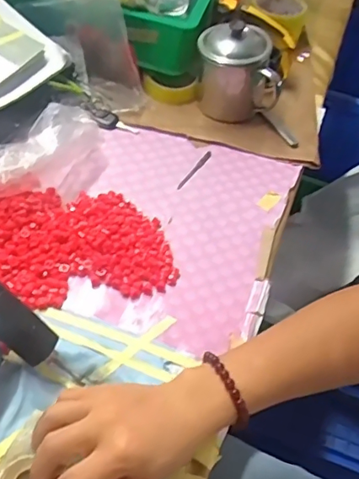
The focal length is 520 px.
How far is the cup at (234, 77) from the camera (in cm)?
71.5
